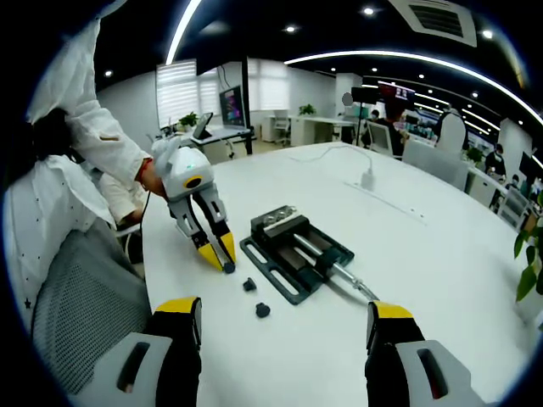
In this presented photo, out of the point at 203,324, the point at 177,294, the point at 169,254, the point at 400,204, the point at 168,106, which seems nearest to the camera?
the point at 203,324

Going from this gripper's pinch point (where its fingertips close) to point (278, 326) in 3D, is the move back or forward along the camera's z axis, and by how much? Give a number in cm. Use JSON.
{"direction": "forward", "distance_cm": 6.4}

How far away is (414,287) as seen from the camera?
216 millimetres

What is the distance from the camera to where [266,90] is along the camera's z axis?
4141 mm

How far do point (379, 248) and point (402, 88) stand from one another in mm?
2887

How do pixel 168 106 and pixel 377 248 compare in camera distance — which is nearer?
pixel 377 248

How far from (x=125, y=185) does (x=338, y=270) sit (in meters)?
0.365

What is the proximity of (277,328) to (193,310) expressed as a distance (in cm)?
11.5

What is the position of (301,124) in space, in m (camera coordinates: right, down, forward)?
(0.482, -2.017, 3.561)

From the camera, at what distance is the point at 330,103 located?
538.9cm

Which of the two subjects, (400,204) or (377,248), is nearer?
(377,248)

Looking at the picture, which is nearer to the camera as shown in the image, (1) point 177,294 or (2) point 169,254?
(1) point 177,294

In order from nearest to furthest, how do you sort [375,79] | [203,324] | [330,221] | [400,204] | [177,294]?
[203,324] → [177,294] → [330,221] → [400,204] → [375,79]

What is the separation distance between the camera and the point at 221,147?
2657mm

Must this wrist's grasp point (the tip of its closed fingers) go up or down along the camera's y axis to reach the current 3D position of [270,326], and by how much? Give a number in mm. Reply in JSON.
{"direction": "down", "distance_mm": 71}

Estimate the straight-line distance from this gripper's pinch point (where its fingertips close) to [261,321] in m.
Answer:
0.101

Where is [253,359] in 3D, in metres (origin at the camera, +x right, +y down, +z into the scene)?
(-0.029, 0.159, 0.152)

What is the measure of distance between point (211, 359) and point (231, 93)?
104.2 centimetres

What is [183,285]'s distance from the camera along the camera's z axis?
23.3 centimetres

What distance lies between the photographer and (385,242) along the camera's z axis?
0.308 meters

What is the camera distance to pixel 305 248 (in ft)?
0.852

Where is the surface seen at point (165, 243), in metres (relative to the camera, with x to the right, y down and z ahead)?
(-0.229, 0.055, 0.306)

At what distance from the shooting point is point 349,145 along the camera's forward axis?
1057 mm

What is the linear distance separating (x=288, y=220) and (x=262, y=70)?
536.7cm

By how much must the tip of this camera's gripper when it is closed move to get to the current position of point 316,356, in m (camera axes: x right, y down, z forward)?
(0.038, 0.095, 0.029)

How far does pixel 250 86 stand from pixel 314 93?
7.459 feet

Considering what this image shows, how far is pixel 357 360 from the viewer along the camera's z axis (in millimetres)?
142
